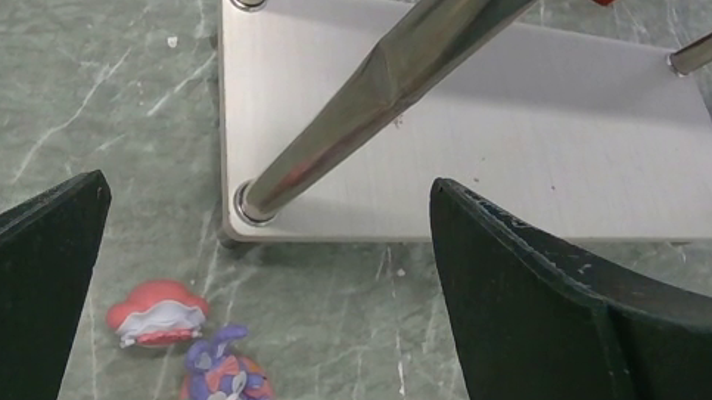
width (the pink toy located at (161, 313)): 3.7 cm
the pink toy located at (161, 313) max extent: 5.7 cm
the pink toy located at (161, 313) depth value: 32.4 cm
